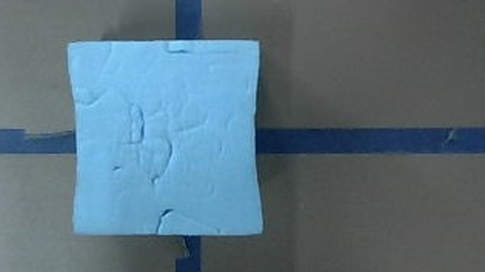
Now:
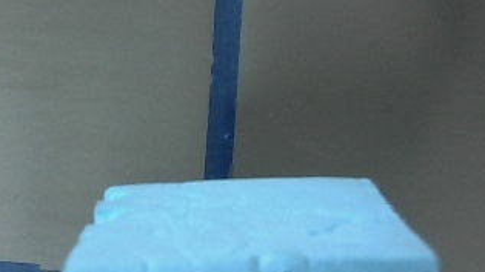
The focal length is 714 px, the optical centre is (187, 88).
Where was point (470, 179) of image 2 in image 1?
[423, 17]
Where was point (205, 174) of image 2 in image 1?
[176, 31]
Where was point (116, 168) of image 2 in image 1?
[92, 28]
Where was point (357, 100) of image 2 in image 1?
out of view
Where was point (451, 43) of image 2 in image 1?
out of view
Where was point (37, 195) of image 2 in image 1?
[18, 63]
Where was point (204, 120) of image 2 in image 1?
out of view
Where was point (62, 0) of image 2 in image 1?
out of view
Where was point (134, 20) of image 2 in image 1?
out of view
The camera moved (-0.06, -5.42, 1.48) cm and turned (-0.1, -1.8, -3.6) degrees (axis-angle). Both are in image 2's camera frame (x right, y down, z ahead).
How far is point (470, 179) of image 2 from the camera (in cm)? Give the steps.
Match in image 1: (423, 17)
Lens distortion: small
With the camera's turn undone = (423, 17) rotated by (0.1, 1.8, 3.6) degrees = (452, 31)
Parallax in y = 31 − 179 = -148 px
Pixels from centre = 31 − 88 = -57 px
Depth = (focal length × move down − pixels from centre × move ahead) ÷ parallax = (714 × (-5.42) − (-57) × 1.48) ÷ (-148) = (-3869.88 − (-84.36)) ÷ (-148) = -3785.52 ÷ (-148) = 25.6 cm
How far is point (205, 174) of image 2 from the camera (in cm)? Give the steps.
Match in image 1: (176, 31)
Lens distortion: small
With the camera's turn undone = (176, 31) rotated by (0.1, 1.8, 3.6) degrees = (202, 30)
Parallax in y = 30 − 174 = -144 px
Pixels from centre = 30 − 88 = -58 px
Depth = (focal length × move down − pixels from centre × move ahead) ÷ parallax = (714 × (-5.42) − (-58) × 1.48) ÷ (-144) = (-3869.88 − (-85.84)) ÷ (-144) = -3784.04 ÷ (-144) = 26.3 cm
